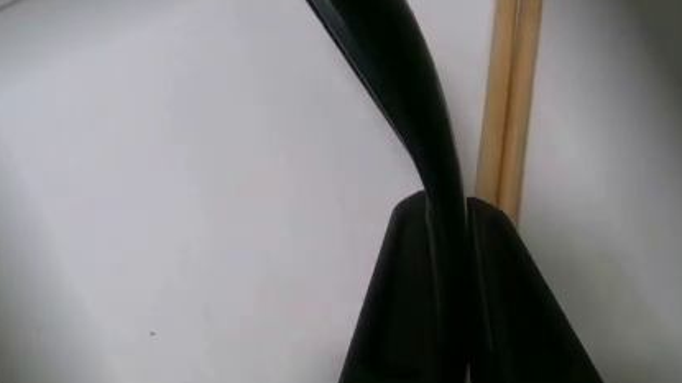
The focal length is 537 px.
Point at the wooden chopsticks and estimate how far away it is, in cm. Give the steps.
Location: (518, 48)
Edge pixels: (489, 74), (533, 78)
Apparent size = √((533 - 489)² + (78 - 74)²) = 44 px
Actual size ≈ 1.5 cm
Depth = focal length × actual size / apparent size = 537 × 1.5 / 44 = 18.3 cm
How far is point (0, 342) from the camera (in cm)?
16.1
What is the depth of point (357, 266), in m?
0.17
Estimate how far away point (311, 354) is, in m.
0.17
